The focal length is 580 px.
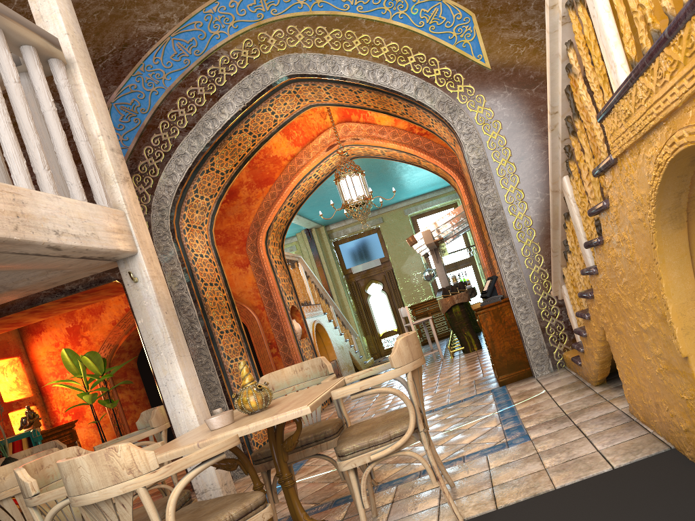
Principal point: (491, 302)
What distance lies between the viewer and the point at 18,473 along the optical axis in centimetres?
307

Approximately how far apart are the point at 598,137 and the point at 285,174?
7955 millimetres

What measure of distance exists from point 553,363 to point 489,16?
4.32 meters

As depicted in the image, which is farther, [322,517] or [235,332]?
[235,332]

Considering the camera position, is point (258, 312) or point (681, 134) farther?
point (258, 312)

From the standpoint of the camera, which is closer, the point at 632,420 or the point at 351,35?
the point at 632,420

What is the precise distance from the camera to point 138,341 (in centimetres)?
1055

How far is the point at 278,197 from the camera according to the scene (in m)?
10.0

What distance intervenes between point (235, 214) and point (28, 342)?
4114 mm

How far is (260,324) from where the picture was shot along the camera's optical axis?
33.2 ft

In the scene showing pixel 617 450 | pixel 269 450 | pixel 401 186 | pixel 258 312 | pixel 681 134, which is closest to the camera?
pixel 681 134

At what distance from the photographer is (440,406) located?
7287 millimetres

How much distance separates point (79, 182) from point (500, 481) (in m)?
3.87

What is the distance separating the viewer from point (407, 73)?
272 inches

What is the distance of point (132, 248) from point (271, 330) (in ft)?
18.2

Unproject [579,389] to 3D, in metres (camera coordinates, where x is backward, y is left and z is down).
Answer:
(-5.77, -0.94, 0.88)

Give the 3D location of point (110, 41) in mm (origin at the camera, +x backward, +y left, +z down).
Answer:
(-6823, 4499, -3080)

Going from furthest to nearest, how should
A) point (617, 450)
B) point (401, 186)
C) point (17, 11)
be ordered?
point (401, 186)
point (17, 11)
point (617, 450)

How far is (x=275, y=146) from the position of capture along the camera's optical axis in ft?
32.5

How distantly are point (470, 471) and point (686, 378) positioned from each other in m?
2.01

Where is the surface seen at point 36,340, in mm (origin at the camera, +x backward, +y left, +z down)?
(-9961, 7741, 672)

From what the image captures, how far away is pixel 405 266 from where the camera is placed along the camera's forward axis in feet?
58.9

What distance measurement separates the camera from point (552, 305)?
7.15 meters
